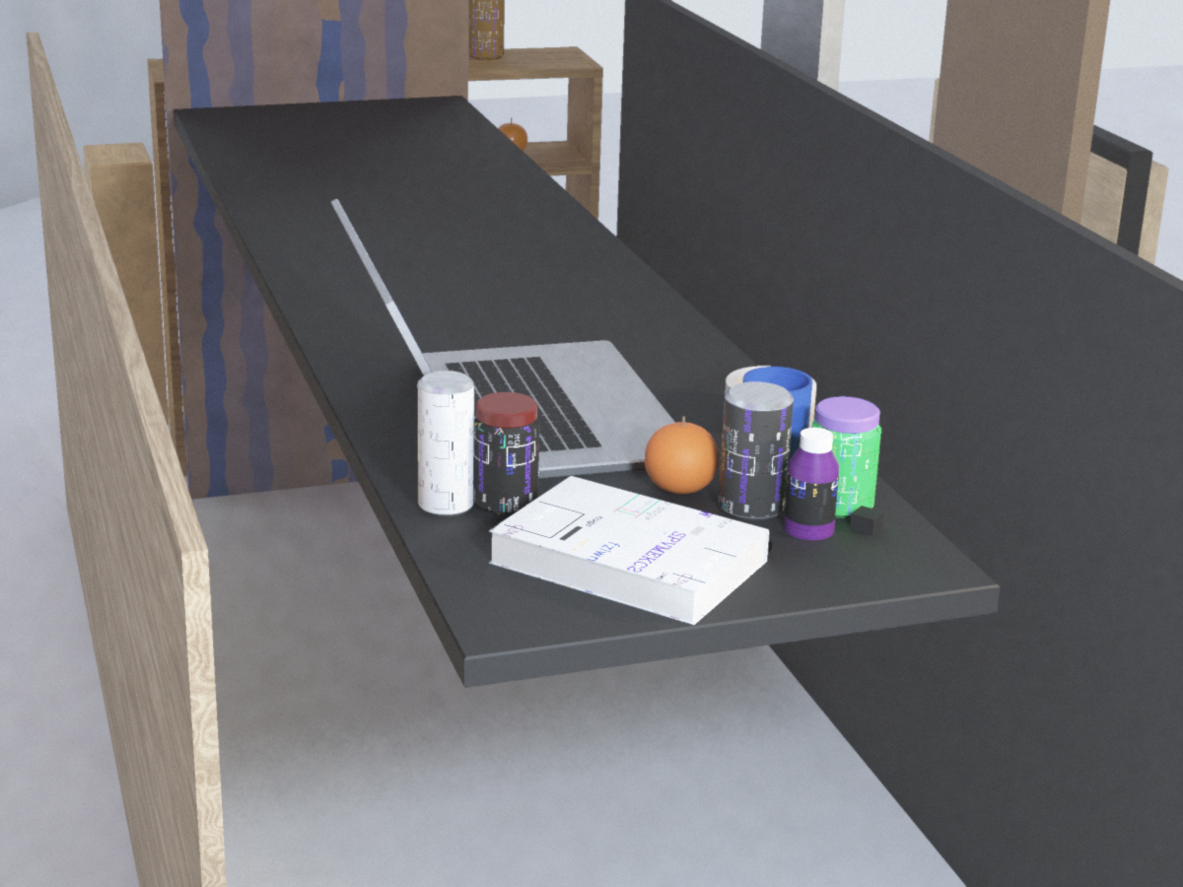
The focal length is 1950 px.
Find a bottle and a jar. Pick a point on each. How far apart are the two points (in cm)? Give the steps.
Bottle: pixel (812, 487), depth ≈ 184.1 cm
Jar: pixel (852, 448), depth ≈ 187.4 cm
Gap in the image plane ≈ 5.5 cm
Depth gap = 187.4 − 184.1 = 3.3 cm
Distance = √(gap in the image plane² + depth gap²) = √(5.5² + 3.3²) = 6.4 cm
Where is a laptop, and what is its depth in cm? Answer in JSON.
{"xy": [566, 386], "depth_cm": 217.2}
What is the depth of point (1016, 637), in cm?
238.5
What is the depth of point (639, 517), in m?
1.82
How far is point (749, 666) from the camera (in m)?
3.09
